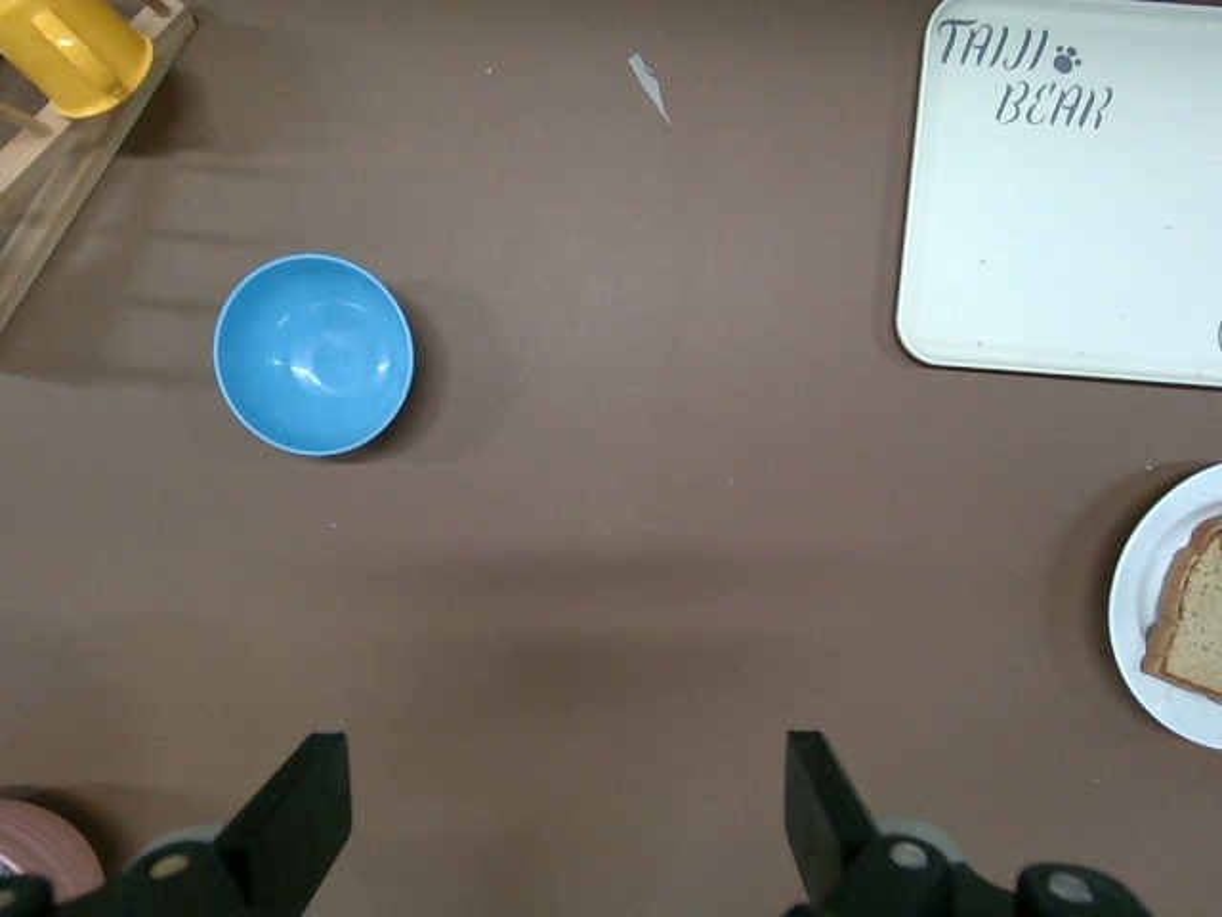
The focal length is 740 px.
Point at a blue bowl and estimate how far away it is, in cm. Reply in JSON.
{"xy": [312, 344], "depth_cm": 53.4}
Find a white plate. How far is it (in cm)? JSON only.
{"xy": [1190, 715], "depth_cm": 55.5}
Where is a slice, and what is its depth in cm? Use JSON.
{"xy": [1186, 635], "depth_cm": 53.0}
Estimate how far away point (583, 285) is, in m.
0.543
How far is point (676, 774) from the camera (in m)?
0.577
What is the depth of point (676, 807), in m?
0.579
